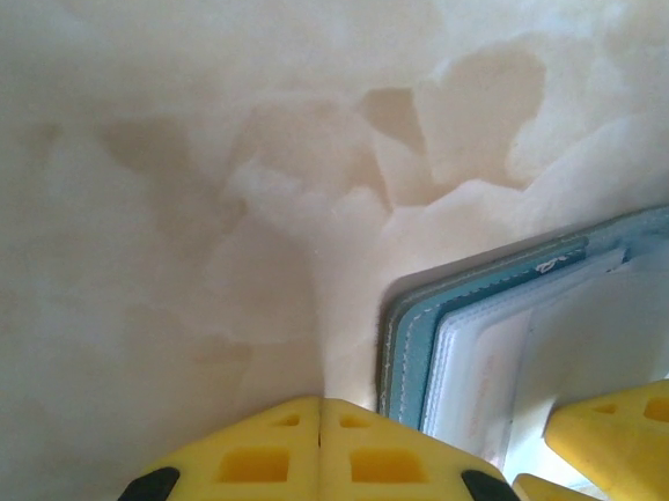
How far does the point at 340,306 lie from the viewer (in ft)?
0.274

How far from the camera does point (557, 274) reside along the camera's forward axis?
11.0 centimetres

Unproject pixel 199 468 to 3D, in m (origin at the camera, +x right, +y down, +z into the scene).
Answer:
(-0.019, 0.031, 0.064)

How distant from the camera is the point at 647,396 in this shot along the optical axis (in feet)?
0.425

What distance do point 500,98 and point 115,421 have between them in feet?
0.276

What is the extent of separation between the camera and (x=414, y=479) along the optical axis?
0.070 metres

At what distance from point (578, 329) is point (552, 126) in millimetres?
59

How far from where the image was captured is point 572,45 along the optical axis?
3.34 inches

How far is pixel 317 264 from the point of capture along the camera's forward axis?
0.251ft

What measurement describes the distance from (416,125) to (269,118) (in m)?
0.026

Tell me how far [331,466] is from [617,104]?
9.4cm

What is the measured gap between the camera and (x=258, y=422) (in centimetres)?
7.8

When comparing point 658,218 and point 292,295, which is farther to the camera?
point 658,218

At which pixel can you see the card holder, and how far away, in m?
[409, 344], 0.092 m

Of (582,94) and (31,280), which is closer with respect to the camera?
(31,280)

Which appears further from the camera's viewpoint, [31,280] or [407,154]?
[407,154]

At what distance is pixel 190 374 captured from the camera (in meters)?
0.073

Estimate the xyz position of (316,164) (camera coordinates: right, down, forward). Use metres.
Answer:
(-0.003, -0.013, 0.068)
